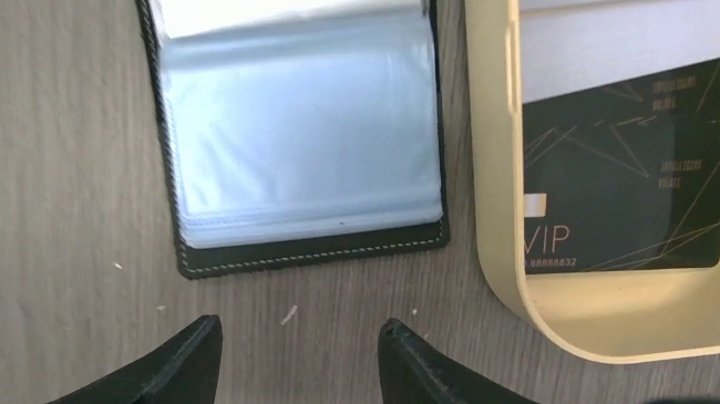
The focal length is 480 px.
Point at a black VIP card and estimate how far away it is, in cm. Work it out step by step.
Position in the image: (626, 178)
Endpoints: (629, 118), (635, 269)
Size in the image = √((635 − 629)² + (269 − 118)²) = 151 px
Real size ≈ 5.6 cm
Depth = focal length × real size ÷ size in the image = 480 × 5.6 ÷ 151 = 17.8 cm
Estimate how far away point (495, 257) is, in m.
0.163
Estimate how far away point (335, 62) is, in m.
0.167
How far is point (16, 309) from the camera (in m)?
0.190
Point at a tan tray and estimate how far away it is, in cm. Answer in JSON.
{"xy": [651, 314], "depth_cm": 18.1}
